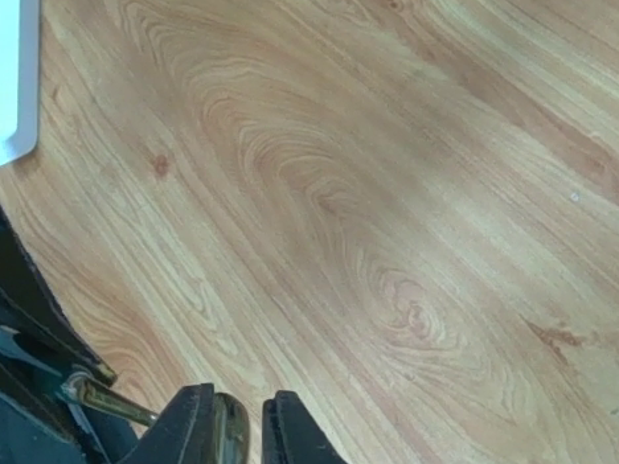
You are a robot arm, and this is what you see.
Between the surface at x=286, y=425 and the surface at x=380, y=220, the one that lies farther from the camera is the surface at x=380, y=220.
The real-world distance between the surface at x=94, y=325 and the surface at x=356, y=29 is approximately 23.5 cm.
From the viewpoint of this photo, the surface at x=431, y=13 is 43.4 cm away.
